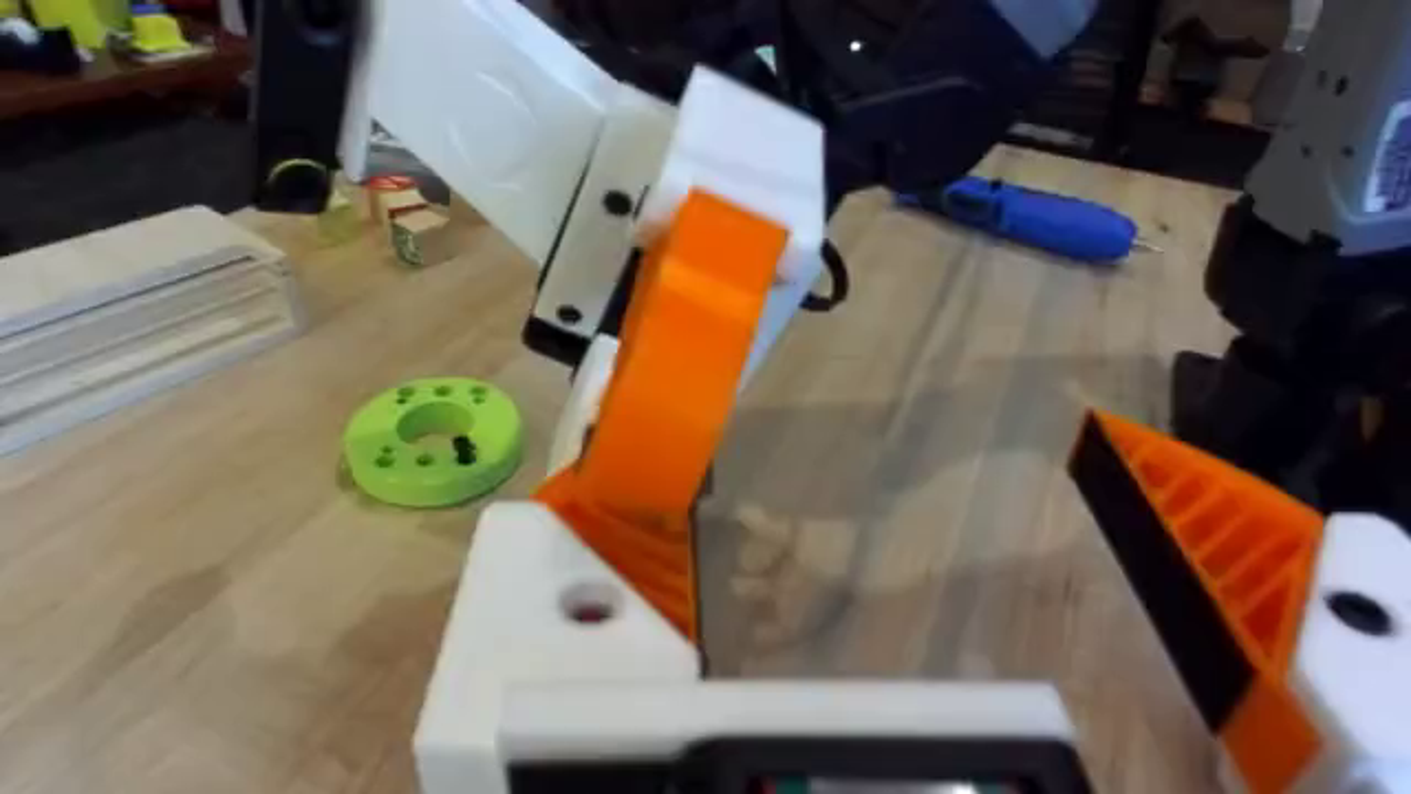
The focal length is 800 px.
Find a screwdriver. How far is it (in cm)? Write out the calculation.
Position in the image: (1070, 228)
Endpoints: (1023, 244), (1037, 190)
Apparent size = √((1037 − 1023)² + (244 − 190)²) = 56 px
Physical size ≈ 4.4 cm
Depth = focal length × physical size ÷ apparent size = 800 × 4.4 ÷ 56 = 62.9 cm
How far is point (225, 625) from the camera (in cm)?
33.4
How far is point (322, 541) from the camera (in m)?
0.37
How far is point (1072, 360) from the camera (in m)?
0.54
